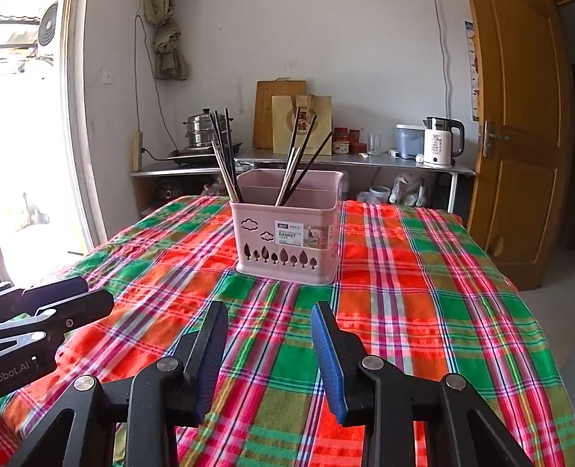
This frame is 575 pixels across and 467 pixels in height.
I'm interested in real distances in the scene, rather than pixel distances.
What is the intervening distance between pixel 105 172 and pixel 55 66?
27.84 inches

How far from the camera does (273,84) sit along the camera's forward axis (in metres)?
1.560

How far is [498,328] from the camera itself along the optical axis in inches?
10.31

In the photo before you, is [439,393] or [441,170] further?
[441,170]

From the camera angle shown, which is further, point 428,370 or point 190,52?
point 190,52

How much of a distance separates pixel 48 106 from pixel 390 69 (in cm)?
203.6

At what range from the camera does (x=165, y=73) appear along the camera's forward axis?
60.43 inches

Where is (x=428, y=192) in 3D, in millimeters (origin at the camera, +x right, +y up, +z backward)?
(847, 248, -1542)

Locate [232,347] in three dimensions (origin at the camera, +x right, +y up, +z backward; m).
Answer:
(-0.056, -0.121, -0.278)

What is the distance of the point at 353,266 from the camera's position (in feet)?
1.389

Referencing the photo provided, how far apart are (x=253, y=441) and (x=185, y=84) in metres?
1.994

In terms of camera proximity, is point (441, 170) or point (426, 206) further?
point (426, 206)

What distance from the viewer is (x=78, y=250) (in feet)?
5.681

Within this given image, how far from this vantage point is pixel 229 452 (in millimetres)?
167

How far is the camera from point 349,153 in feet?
4.915

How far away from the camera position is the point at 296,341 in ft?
0.940

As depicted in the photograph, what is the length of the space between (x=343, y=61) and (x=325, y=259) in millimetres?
1543

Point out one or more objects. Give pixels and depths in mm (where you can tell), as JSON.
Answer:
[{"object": "white kettle", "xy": [440, 148], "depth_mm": 1132}, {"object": "paper bag", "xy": [302, 125]}, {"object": "bright window", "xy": [7, 114]}, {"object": "pink utensil basket", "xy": [288, 236], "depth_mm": 375}, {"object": "plaid tablecloth", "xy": [431, 298], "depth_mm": 334}]
